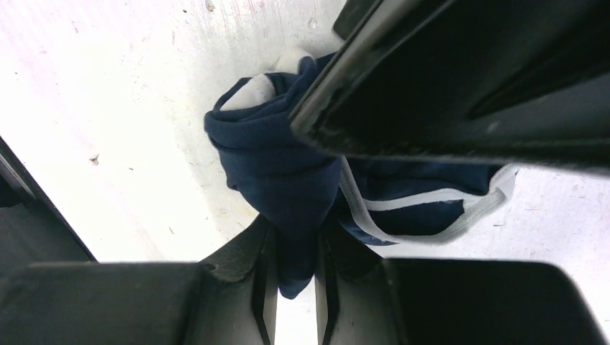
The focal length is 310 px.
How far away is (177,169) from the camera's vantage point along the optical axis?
14.3 centimetres

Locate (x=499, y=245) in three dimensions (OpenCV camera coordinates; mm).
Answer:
(101, 38, 159)

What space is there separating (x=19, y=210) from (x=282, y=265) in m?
0.16

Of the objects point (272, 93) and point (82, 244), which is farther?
point (82, 244)

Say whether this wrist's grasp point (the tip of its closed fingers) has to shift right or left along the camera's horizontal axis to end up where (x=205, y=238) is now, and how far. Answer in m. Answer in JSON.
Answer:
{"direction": "left", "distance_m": 0.049}

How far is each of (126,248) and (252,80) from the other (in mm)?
135

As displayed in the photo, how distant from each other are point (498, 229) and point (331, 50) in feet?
0.39

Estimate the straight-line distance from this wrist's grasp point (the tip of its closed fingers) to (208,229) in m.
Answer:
0.05

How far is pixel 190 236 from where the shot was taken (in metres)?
0.17

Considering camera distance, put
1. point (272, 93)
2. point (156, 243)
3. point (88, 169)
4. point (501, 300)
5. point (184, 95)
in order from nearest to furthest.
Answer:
point (501, 300) < point (272, 93) < point (184, 95) < point (88, 169) < point (156, 243)

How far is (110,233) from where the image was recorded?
17.0 centimetres

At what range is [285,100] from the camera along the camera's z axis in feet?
0.29

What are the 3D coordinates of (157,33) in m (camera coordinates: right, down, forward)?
(-0.052, -0.049, 0.110)

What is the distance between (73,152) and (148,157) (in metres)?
0.04

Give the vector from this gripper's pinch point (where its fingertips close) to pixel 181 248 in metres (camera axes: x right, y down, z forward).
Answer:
(-0.064, 0.024, 0.024)

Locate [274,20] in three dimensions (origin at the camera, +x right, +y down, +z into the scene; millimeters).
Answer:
(-10, -52, 106)

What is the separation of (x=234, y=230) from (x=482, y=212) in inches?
4.77

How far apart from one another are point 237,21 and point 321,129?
68 mm

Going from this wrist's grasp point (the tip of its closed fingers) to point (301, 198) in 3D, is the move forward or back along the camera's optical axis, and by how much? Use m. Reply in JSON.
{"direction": "back", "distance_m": 0.045}

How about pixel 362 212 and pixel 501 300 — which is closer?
pixel 501 300

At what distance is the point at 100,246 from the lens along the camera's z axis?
0.18 meters

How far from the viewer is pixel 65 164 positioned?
5.70 inches

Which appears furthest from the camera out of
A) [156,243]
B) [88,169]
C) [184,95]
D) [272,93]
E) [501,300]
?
[156,243]

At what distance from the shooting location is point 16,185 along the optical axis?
0.16 meters

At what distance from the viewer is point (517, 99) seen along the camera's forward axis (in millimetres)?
46

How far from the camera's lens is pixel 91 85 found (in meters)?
0.12

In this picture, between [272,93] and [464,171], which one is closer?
[272,93]
